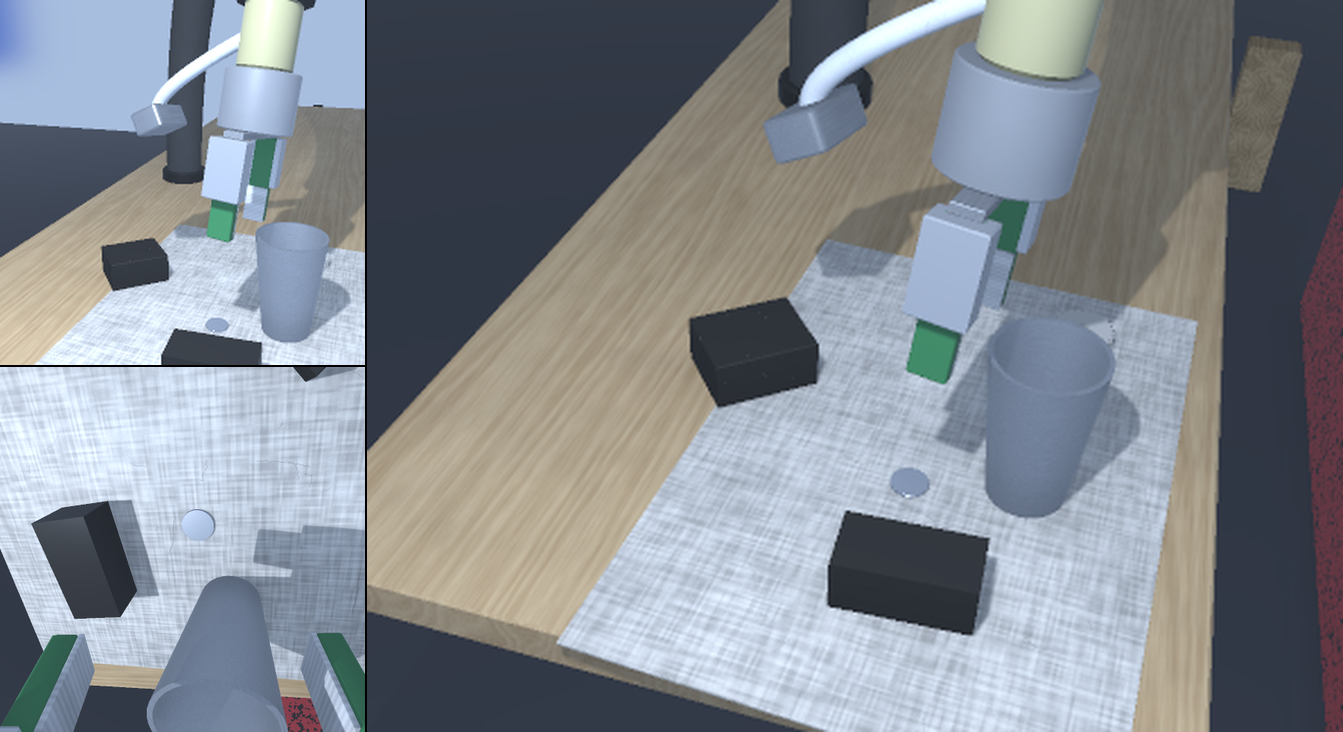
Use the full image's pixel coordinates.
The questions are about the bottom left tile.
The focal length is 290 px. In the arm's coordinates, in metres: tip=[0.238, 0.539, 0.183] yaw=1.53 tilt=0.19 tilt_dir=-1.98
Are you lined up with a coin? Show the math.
Coin: at (198, 525)
Where the gripper would land: (223, 543)
Offset right in the image ≈ -0.019 m
Offset up in the image ≈ 0.014 m
Image right, in the arm's axes = (cos(yaw), sin(yaw)) = (cos(1.53), sin(1.53)) = (0.041, 0.999)
Image up, in the arm's axes = (-sin(yaw), cos(yaw)) = (-0.999, 0.041)
Move = offset right × image right + offset up × image up = -0.019 × (0.041, 0.999) + 0.014 × (-0.999, 0.041) = (-0.015, -0.018) m
Goal = tip + move = (0.238, 0.539) + (-0.015, -0.018) = (0.223, 0.521) m
Distance to move = √((-0.015)² + (-0.018)²) = 0.023 m
Lined up (within 0.02 m)? 0.023 ≥ 0.02, so no
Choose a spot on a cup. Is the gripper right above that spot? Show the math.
Cup: at (223, 658)
Where the gripper would land: (223, 543)
Offset right in the image ≈ 0.010 m
Offset up in the image ≈ -0.018 m
Image right, in the arm's axes = (cos(yaw), sin(yaw)) = (cos(1.53), sin(1.53)) = (0.041, 0.999)
Image up, in the arm's axes = (-sin(yaw), cos(yaw)) = (-0.999, 0.041)
Move = offset right × image right + offset up × image up = 0.010 × (0.041, 0.999) + (-0.018) × (-0.999, 0.041) = (0.018, 0.009) m
Goal = tip + move = (0.238, 0.539) + (0.018, 0.009) = (0.256, 0.548) m
Distance to move = √(0.018² + 0.009²) = 0.02012 m
Lined up (within 0.02 m)? 0.02012 ≥ 0.02, so no
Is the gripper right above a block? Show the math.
Block: at (87, 559)
Where the gripper would land: (223, 543)
Offset right in the image ≈ -0.088 m
Offset up in the image ≈ -0.004 m
Image right, in the arm's axes = (cos(yaw), sin(yaw)) = (cos(1.53), sin(1.53)) = (0.041, 0.999)
Image up, in the arm's axes = (-sin(yaw), cos(yaw)) = (-0.999, 0.041)
Move = offset right × image right + offset up × image up = -0.088 × (0.041, 0.999) + (-0.004) × (-0.999, 0.041) = (0.000, -0.088) m
Goal = tip + move = (0.238, 0.539) + (0.000, -0.088) = (0.238, 0.451) m
Distance to move = √(0.000² + (-0.088)²) = 0.088 m
Lined up (within 0.02 m)? 0.088 ≥ 0.02, so no
